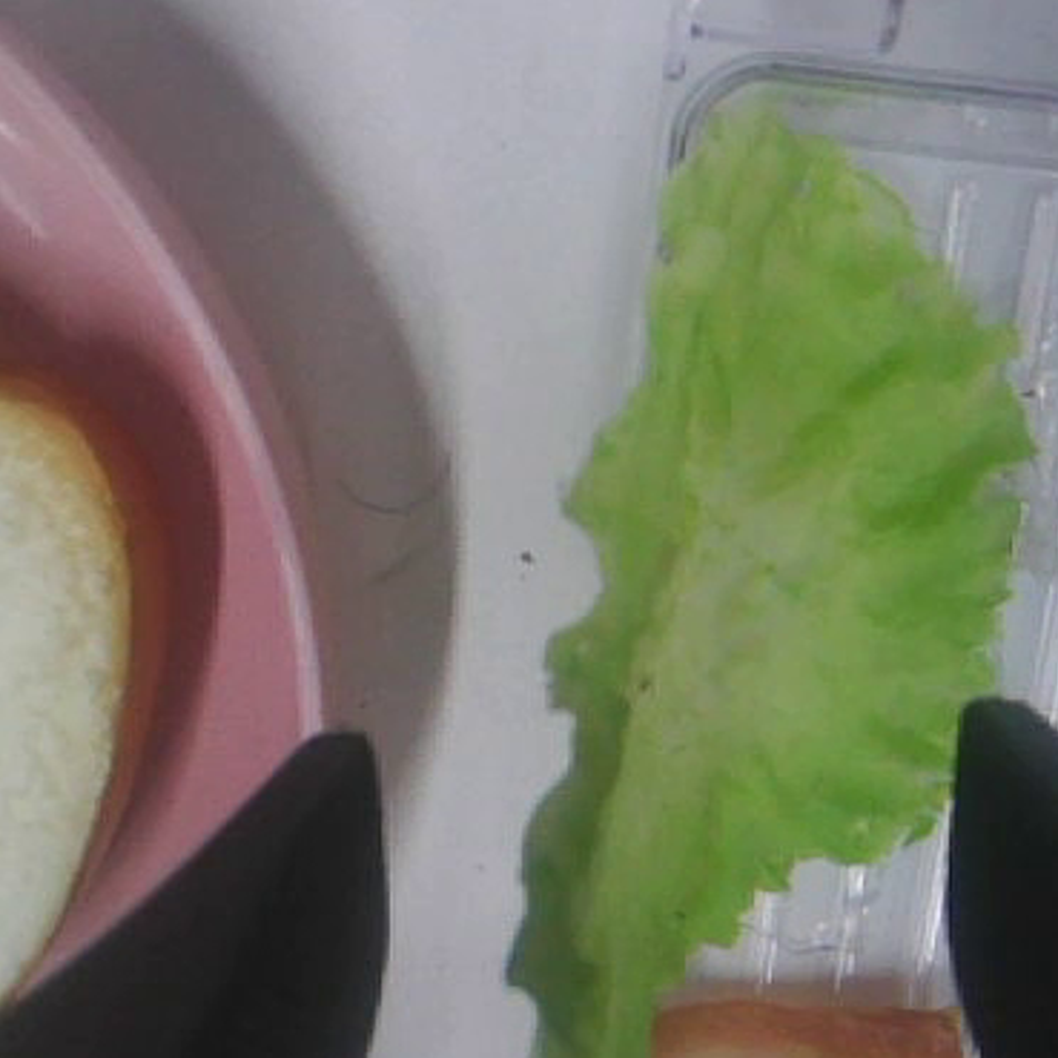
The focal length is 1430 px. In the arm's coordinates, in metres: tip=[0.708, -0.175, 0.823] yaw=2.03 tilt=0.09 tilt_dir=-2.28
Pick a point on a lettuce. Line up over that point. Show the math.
Lettuce: at (795, 508)
Spot straight below the gripper: (646, 638)
Error right in the picture ≈ 0.019 m
Error up in the picture ≈ 0.006 m
Picture right, in the arm's axes = (cos(yaw), sin(yaw)) = (cos(2.03), sin(2.03)) = (-0.443, 0.896)
Picture up, in the arm's axes = (-sin(yaw), cos(yaw)) = (-0.896, -0.443)
Move = error right × picture right + error up × picture up = 0.019 × (-0.443, 0.896) + 0.006 × (-0.896, -0.443) = (-0.014, 0.014) m
Goal = tip + move = (0.708, -0.175) + (-0.014, 0.014) = (0.694, -0.161) m
Length of the move = √((-0.014)² + 0.014²) = 0.01980 m
Lined up before moving (within 0.02 m)? 0.01980 < 0.02, so yes
